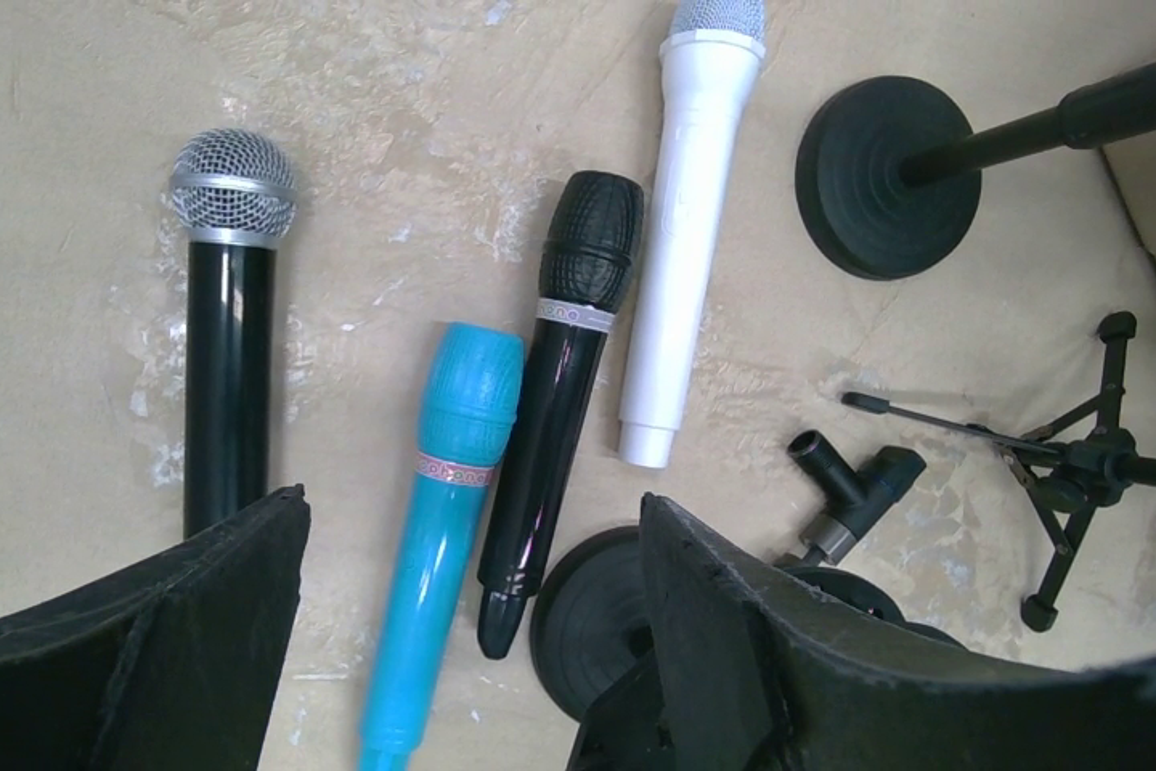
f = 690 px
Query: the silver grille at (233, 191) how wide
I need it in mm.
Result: 47 mm
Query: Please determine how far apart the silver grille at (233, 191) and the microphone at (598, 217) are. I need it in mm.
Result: 154 mm
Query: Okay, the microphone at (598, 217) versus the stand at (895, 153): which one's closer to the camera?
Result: the microphone
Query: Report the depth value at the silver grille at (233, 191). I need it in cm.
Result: 27.4 cm
